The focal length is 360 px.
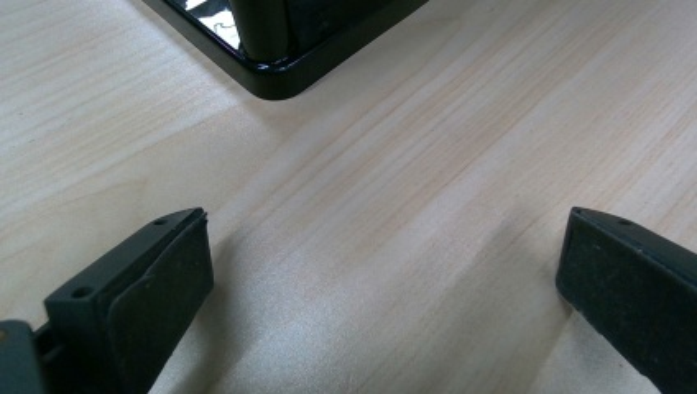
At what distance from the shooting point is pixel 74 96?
0.407 ft

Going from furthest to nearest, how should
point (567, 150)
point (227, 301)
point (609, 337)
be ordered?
point (567, 150), point (227, 301), point (609, 337)

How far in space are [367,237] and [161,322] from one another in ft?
0.182

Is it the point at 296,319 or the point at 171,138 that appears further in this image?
the point at 171,138

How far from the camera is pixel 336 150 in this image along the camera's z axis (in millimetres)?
115

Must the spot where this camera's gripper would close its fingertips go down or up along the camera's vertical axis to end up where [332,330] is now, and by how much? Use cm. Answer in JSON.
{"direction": "down", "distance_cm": 2.7}

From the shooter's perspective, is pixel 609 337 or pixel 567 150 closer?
pixel 609 337

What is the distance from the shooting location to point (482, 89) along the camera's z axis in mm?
128

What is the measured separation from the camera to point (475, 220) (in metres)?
0.105

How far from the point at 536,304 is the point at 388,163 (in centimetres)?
5.8

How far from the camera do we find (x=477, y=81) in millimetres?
130

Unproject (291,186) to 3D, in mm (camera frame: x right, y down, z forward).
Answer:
(-18, -3, 109)

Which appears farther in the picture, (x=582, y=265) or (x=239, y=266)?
(x=239, y=266)

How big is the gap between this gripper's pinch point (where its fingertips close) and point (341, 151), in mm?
25

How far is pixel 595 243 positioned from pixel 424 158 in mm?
54

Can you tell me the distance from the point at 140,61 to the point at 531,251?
0.488 feet

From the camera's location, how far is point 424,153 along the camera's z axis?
0.115 meters

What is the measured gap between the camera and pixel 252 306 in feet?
0.308

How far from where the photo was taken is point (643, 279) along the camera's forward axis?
0.064 m

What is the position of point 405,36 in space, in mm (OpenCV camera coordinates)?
(22, -63, 139)

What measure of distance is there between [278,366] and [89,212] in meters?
0.072

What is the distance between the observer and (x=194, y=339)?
90mm

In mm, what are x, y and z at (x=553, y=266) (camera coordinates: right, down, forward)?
(57, 20, 99)

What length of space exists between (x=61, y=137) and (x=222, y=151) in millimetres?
54

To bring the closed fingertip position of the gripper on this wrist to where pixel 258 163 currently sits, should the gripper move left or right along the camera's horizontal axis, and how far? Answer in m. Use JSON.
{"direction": "left", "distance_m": 0.038}

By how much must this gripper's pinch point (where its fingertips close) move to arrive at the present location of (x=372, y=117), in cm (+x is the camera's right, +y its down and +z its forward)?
(-0.2, -3.5, 0.8)

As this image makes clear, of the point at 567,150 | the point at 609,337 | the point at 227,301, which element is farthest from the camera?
the point at 567,150
